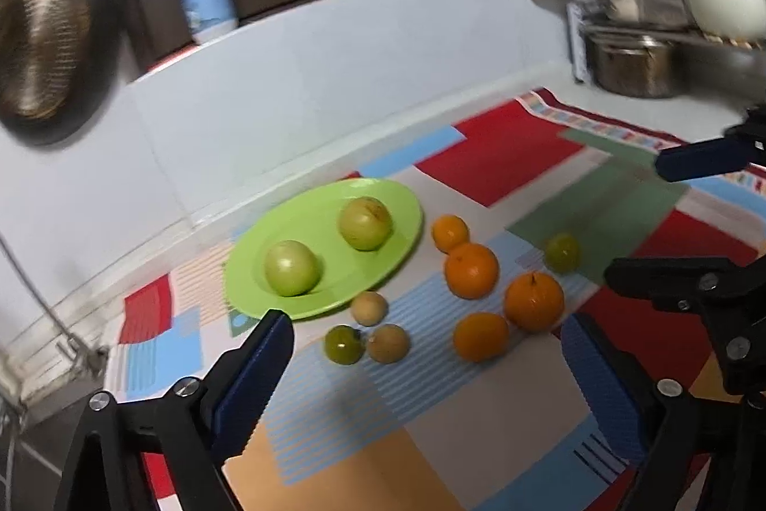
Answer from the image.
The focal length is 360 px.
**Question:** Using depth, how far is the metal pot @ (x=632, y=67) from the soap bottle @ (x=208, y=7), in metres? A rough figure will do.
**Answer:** Estimated: 0.65 m.

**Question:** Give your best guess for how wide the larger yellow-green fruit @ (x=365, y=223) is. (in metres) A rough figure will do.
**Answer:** Just about 0.05 m.

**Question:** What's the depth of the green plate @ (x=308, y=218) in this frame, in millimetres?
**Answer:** 405 mm, roughly.

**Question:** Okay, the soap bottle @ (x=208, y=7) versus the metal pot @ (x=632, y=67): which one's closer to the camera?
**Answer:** Going with the soap bottle.

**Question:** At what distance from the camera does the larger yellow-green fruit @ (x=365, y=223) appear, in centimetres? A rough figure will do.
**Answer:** It's about 31 cm away.

